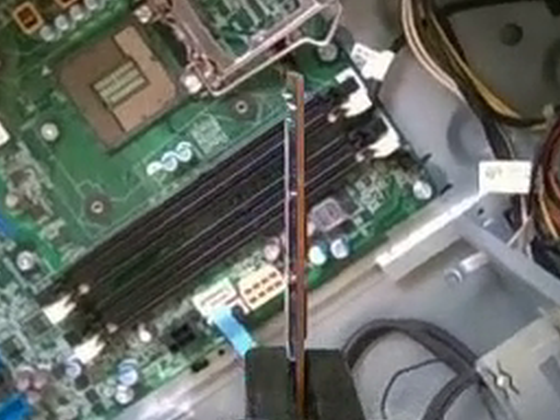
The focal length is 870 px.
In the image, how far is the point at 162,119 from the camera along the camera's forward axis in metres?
0.364

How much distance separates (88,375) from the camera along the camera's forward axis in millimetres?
382

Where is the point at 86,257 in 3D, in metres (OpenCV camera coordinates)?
(-0.083, 0.020, 0.367)

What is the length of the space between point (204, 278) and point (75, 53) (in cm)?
11.0

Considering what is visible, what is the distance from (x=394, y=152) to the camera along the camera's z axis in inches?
14.47

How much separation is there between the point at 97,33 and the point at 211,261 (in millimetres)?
107

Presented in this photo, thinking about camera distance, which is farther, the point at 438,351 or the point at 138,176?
the point at 438,351

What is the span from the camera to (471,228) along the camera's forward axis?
361 mm

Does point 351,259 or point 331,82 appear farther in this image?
point 351,259

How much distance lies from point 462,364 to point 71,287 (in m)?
0.172

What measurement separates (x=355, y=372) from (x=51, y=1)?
21.4 centimetres

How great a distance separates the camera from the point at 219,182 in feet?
1.197

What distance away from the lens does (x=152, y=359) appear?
0.383m

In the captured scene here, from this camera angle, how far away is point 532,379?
1.146 ft

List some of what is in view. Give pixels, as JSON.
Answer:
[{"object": "ram", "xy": [296, 219]}]

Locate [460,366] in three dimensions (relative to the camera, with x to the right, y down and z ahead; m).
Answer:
(0.078, 0.068, 0.387)

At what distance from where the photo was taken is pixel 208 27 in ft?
1.169
